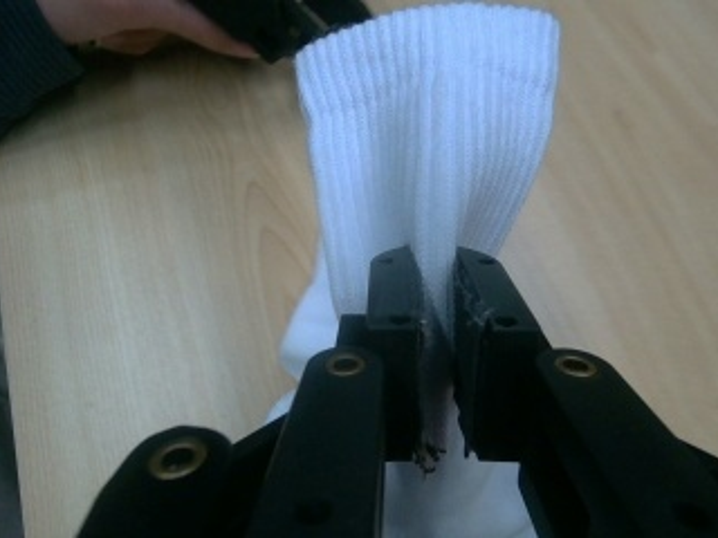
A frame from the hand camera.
Question: Say the depth of pixel 602,28.
Answer: 31.8 cm

Question: which is deeper the spot near 429,144 or pixel 333,375
Answer: The spot near 429,144

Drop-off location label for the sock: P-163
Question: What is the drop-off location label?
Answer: P-163

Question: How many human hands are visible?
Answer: One hand

Question: Which is at a greater distance from the camera, pixel 144,54 or pixel 548,263?
Answer: Pixel 144,54

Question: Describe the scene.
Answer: A black gripper is pinching a white ribbed sock above a light wood-grain surface. At the top left, part of a person's hand and a dark sleeve can be seen next to another black object.

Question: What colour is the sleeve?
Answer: Dark blue or black

